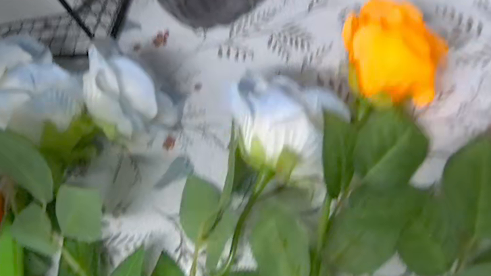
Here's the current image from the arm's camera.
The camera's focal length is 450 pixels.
Imagine arms parked at each side of the frame. Which arm, left or right, would need to stretch more to reach the orange bloom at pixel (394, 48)?
=> left
To fix the centring error on the orange bloom, should the camera be rotated right or left?
=> right
